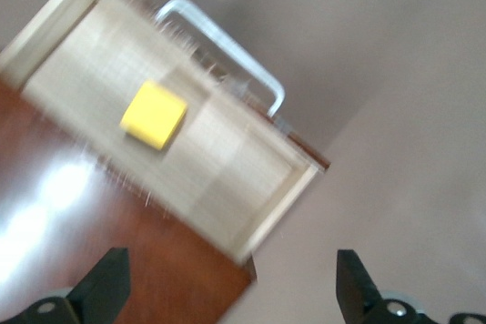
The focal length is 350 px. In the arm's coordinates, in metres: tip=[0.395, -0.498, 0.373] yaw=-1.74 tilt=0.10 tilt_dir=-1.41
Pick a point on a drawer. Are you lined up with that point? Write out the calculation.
Drawer: pixel (235, 177)
Spot straight below the gripper: (225, 174)
Error right in the picture: about 0.012 m
Error up in the picture: about -0.004 m
Picture right, in the arm's axes = (cos(yaw), sin(yaw)) = (cos(-1.74), sin(-1.74)) = (-0.168, -0.986)
Picture up, in the arm's axes = (-sin(yaw), cos(yaw)) = (0.986, -0.168)
Move = error right * picture right + error up * picture up = 0.012 * (-0.168, -0.986) + (-0.004) * (0.986, -0.168) = (-0.006, -0.011) m
Target = tip + move = (0.395, -0.498) + (-0.006, -0.011) = (0.389, -0.509) m
Distance to move = sqrt((-0.006)^2 + (-0.011)^2) = 0.013 m
Lined up (within 0.02 m)? 0.013 < 0.02, so yes
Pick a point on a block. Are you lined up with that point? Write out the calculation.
Block: pixel (154, 116)
Spot straight below the gripper: (225, 174)
Error right in the picture: about -0.074 m
Error up in the picture: about 0.073 m
Picture right, in the arm's axes = (cos(yaw), sin(yaw)) = (cos(-1.74), sin(-1.74)) = (-0.168, -0.986)
Picture up, in the arm's axes = (-sin(yaw), cos(yaw)) = (0.986, -0.168)
Move = error right * picture right + error up * picture up = -0.074 * (-0.168, -0.986) + 0.073 * (0.986, -0.168) = (0.084, 0.061) m
Target = tip + move = (0.395, -0.498) + (0.084, 0.061) = (0.479, -0.437) m
Distance to move = sqrt(0.084^2 + 0.061^2) = 0.104 m
Lined up (within 0.02 m)? 0.104 >= 0.02, so no
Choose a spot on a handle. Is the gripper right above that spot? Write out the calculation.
Handle: pixel (235, 51)
Spot straight below the gripper: (225, 174)
Error right in the picture: about 0.020 m
Error up in the picture: about 0.169 m
Picture right, in the arm's axes = (cos(yaw), sin(yaw)) = (cos(-1.74), sin(-1.74)) = (-0.168, -0.986)
Picture up, in the arm's axes = (-sin(yaw), cos(yaw)) = (0.986, -0.168)
Move = error right * picture right + error up * picture up = 0.020 * (-0.168, -0.986) + 0.169 * (0.986, -0.168) = (0.163, -0.048) m
Target = tip + move = (0.395, -0.498) + (0.163, -0.048) = (0.558, -0.546) m
Distance to move = sqrt(0.163^2 + (-0.048)^2) = 0.170 m
Lined up (within 0.02 m)? 0.170 >= 0.02, so no
